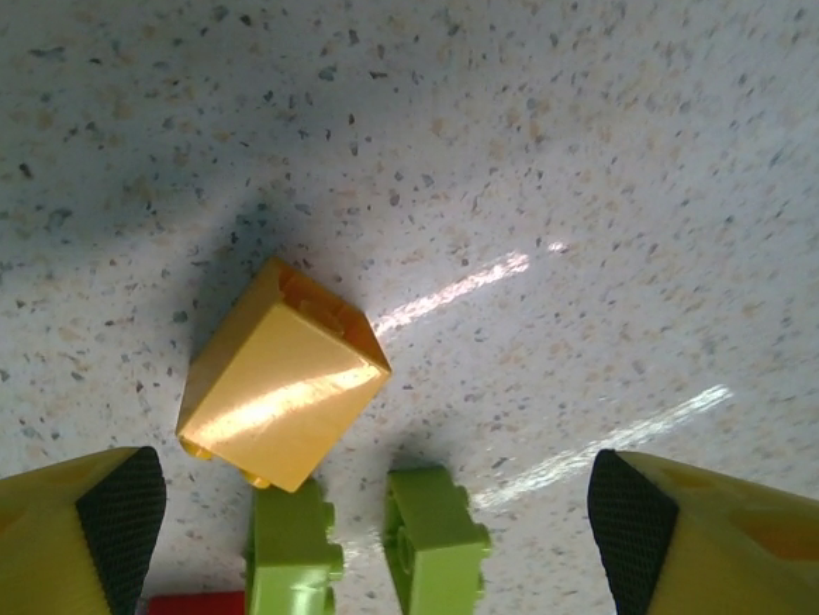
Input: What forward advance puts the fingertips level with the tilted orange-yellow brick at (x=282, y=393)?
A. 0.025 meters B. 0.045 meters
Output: A.
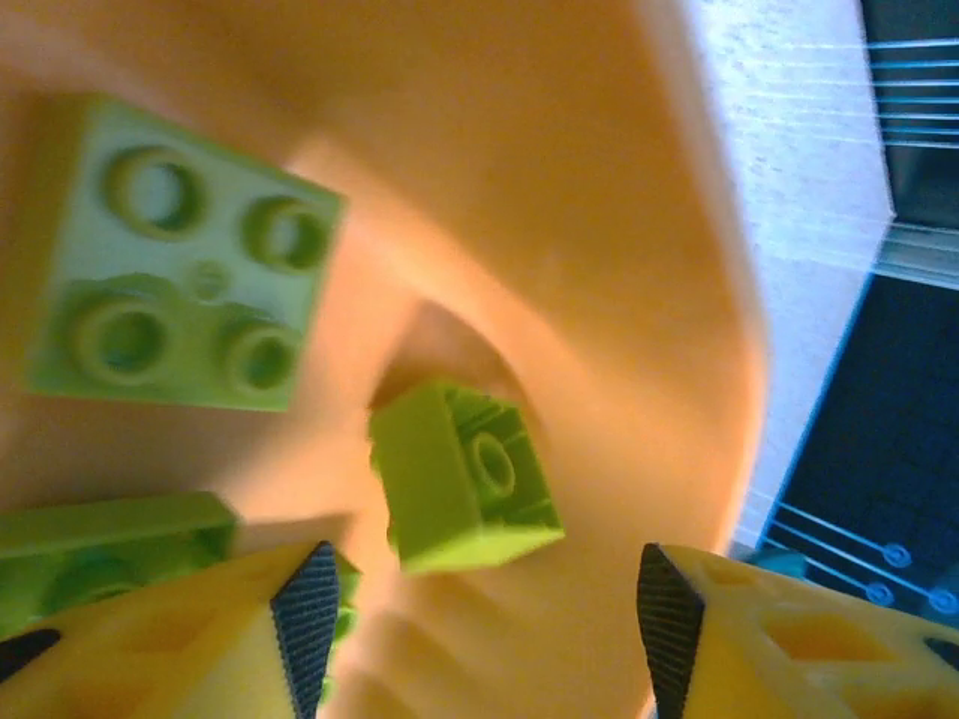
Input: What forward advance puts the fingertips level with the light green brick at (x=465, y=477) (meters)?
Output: 0.018 meters
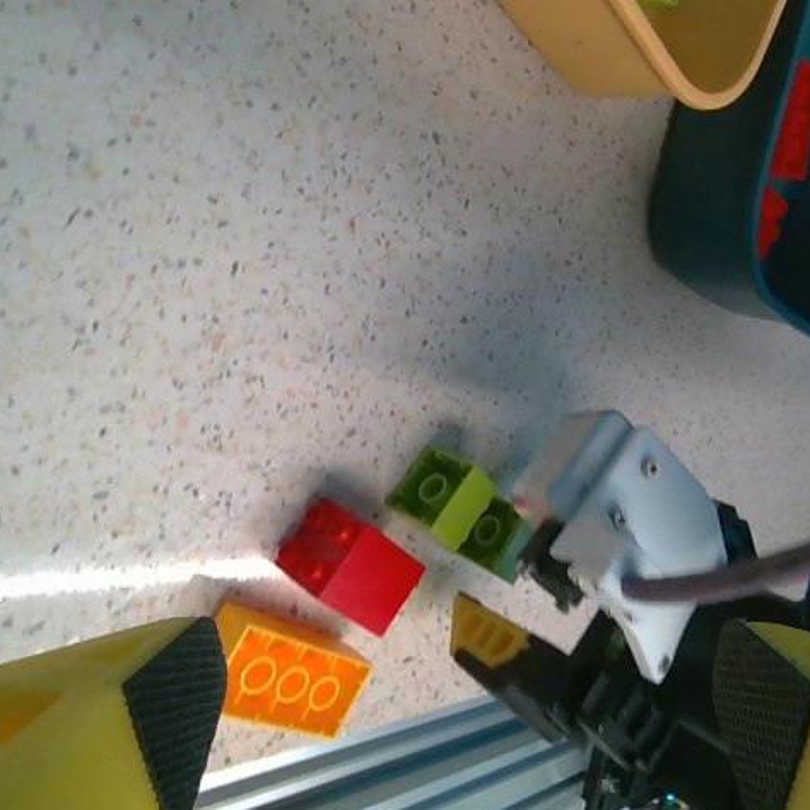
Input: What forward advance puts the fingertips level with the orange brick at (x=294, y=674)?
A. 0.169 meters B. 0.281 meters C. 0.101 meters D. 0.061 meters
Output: C.
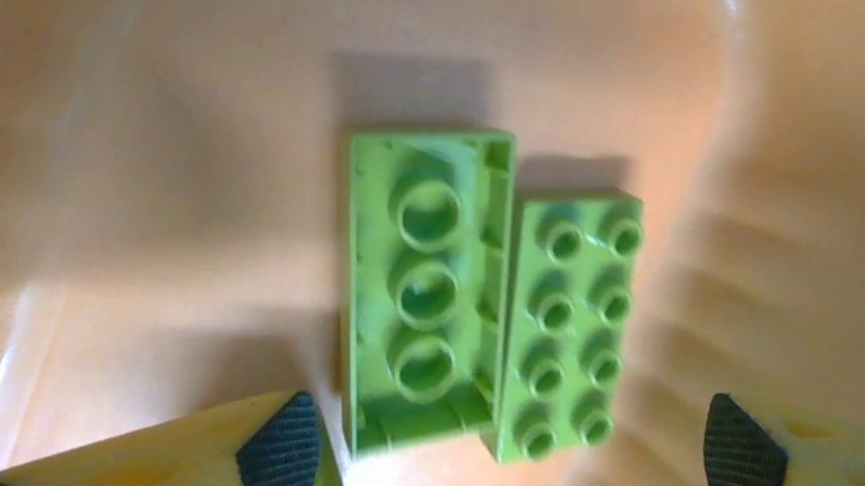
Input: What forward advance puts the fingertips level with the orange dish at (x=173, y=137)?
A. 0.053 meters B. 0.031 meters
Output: B.
